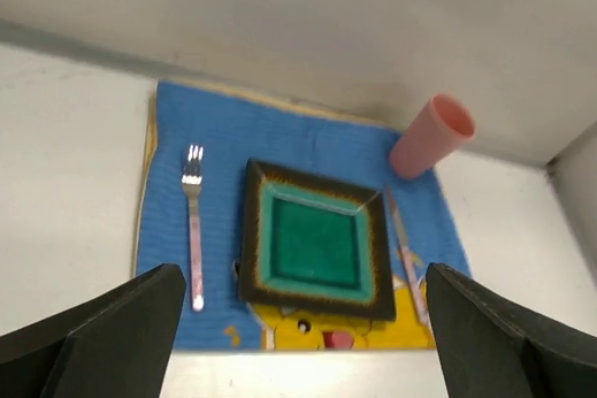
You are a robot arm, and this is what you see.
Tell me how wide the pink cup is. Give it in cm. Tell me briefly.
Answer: Something like 7.1 centimetres.
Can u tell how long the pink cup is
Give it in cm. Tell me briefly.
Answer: 14.1 centimetres end to end.
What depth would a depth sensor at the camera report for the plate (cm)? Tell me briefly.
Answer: 59.3 centimetres or so.
